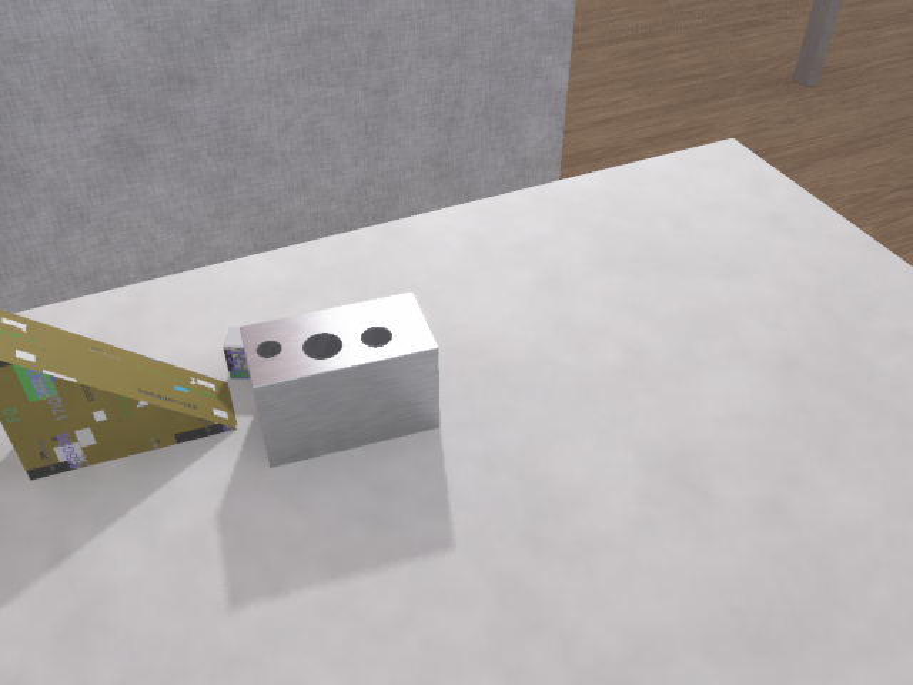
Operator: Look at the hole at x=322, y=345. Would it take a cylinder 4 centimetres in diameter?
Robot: No.
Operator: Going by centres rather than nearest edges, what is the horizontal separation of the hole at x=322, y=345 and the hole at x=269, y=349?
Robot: 3 centimetres.
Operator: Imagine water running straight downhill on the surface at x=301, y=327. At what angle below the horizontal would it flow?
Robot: 0 deg.
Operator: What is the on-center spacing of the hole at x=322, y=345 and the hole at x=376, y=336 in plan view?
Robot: 3 centimetres.
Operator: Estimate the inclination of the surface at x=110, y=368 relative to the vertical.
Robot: 50 deg.
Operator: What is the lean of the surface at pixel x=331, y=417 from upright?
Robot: 0 deg.
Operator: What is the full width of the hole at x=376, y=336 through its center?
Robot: 2 centimetres.
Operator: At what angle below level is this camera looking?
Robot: 42 deg.
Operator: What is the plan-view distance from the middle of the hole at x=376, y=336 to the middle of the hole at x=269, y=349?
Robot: 6 centimetres.
